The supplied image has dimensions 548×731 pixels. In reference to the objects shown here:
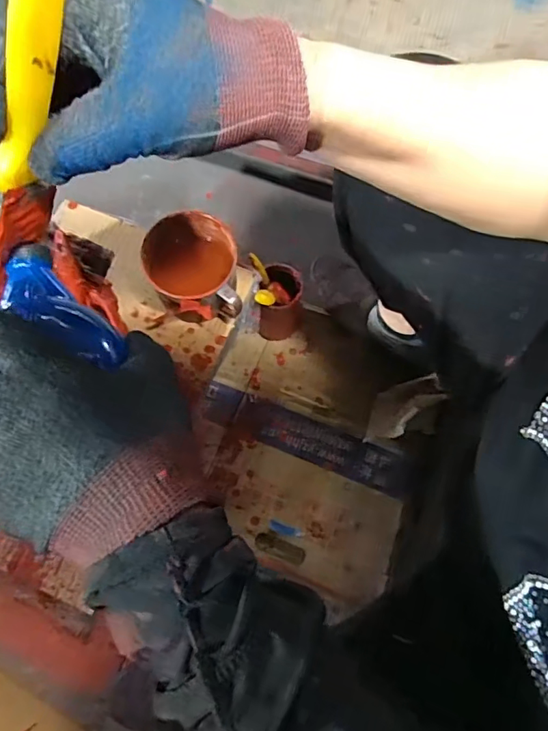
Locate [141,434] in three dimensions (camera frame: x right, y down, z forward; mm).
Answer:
(-59, 31, 225)

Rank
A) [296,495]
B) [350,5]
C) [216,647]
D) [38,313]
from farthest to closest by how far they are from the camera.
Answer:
[350,5] > [296,495] > [38,313] > [216,647]

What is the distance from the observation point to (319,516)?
71.4cm

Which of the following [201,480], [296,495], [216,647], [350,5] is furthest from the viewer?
[350,5]

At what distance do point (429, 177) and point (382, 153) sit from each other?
0.036 m

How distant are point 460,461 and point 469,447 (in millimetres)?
24

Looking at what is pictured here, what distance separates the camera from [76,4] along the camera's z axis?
0.602ft

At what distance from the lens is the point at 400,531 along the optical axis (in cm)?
70.4

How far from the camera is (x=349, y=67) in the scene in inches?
9.60

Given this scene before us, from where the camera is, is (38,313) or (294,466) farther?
(294,466)

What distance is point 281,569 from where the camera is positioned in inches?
27.52

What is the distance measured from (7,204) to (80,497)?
0.452 ft

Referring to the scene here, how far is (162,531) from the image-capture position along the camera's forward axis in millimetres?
206

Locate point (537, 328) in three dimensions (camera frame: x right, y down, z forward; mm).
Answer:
(198, -27, 381)

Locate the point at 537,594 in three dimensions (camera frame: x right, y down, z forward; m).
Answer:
(0.126, 0.110, 0.244)

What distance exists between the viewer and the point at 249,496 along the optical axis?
721 millimetres

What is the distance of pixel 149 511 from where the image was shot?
0.209m

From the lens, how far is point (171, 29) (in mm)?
194

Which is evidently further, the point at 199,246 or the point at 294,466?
the point at 294,466

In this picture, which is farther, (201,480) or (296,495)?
(296,495)

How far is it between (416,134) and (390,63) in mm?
38

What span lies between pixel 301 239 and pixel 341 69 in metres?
0.675
